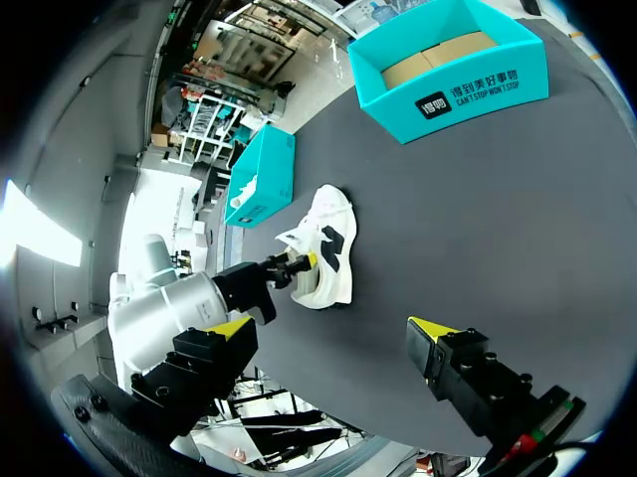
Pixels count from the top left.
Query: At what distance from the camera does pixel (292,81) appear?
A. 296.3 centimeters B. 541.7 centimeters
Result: A
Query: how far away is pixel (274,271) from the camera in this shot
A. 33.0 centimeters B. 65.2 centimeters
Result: A
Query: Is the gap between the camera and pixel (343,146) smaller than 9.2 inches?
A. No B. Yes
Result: A
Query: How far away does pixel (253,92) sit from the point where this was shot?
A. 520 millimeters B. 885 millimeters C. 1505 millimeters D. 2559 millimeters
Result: D
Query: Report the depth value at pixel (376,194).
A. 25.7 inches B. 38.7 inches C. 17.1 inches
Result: C
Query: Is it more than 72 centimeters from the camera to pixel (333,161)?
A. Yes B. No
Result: B
